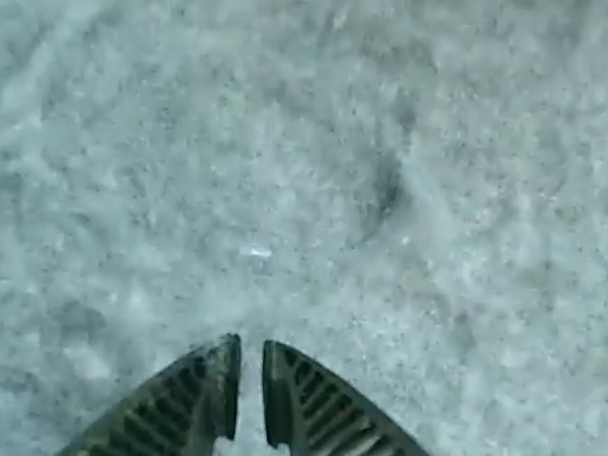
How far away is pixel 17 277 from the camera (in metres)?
0.136

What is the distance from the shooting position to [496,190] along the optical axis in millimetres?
168

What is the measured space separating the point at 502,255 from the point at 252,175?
0.068 metres

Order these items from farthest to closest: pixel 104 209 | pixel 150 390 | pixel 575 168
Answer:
pixel 575 168 > pixel 104 209 > pixel 150 390

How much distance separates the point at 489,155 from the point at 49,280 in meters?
0.115

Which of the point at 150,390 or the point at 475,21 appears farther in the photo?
the point at 475,21

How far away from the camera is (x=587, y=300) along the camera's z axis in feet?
0.544

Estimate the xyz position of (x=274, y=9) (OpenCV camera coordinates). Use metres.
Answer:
(-0.008, -0.057, 0.167)

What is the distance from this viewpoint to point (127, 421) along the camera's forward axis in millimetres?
99

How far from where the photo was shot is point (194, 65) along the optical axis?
0.158 metres

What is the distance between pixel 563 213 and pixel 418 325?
53mm

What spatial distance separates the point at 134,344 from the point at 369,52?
96mm

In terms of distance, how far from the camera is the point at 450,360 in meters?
0.153

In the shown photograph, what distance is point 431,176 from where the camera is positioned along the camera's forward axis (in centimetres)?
16.5

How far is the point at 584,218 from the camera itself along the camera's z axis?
0.172 meters

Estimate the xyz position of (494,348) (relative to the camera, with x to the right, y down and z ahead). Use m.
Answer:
(0.047, 0.030, 0.157)

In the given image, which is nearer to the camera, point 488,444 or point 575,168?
point 488,444

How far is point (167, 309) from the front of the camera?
14.1cm

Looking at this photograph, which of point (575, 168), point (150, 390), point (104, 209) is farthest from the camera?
point (575, 168)

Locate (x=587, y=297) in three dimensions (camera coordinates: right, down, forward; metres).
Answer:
(0.074, 0.018, 0.166)

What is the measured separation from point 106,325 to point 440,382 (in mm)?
79

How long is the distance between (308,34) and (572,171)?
8.1 centimetres
